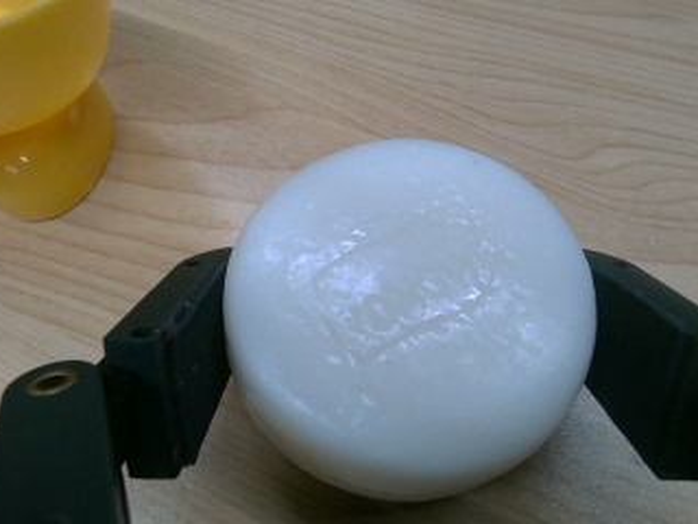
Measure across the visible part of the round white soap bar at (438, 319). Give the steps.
True span ~ 5.7 cm
Endpoints: (225, 319), (594, 319)
Apparent span = 594 - 225 = 369 px
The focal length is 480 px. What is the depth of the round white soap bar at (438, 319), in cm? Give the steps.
Depth = focal length * true span / apparent span = 480 * 5.7 / 369 = 7.4 cm
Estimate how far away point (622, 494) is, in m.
0.10
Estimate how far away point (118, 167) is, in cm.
13.5
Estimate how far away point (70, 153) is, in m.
0.12
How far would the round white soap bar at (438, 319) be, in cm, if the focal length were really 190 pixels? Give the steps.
Depth = focal length * true span / apparent span = 190 * 5.7 / 369 = 2.9 cm
